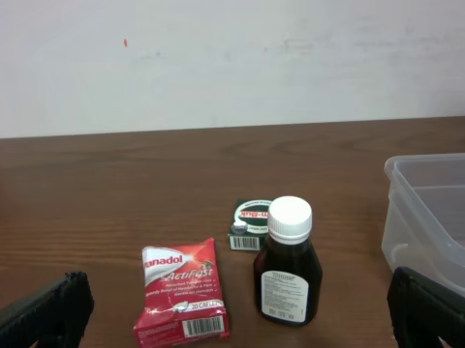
Suppose you drive the end effector forward by 200mm. Would you still come up short of the red Panadol pack near (183,317)? Return a boolean. Answer: false
Calculate the end-effector-frame translation, excluding approach, that aligns the gripper with the red Panadol pack near (183,317). In mm, please. Answer: About 36mm to the left and 129mm down.
Tell me if the tool tip is pointed at the white cap near (289,209) with no more than 40mm of miss. Return a boolean. Answer: false
